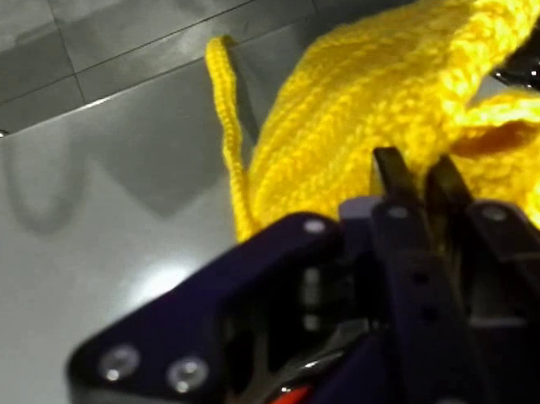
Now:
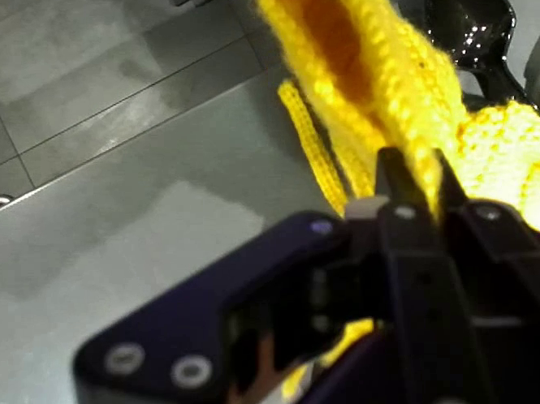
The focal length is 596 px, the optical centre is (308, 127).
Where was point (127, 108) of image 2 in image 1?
[179, 40]
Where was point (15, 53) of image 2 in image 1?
out of view
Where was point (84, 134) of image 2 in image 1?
[138, 60]
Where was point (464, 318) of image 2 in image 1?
on the gripper
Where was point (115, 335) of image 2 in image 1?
on the gripper
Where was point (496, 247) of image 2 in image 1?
on the gripper
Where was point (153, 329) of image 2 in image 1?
on the gripper
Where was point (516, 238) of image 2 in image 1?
on the gripper
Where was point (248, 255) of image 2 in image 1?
on the gripper
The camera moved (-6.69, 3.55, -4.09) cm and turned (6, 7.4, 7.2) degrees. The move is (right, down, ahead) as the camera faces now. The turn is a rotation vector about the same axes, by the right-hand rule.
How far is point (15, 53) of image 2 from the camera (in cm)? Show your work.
Match in image 1: out of view, so can't triangulate
Estimated depth ≈ 141.6 cm
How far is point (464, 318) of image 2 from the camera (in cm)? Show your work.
Match in image 1: it moves with the camera, so can't triangulate
Estimated depth ≈ 8.8 cm
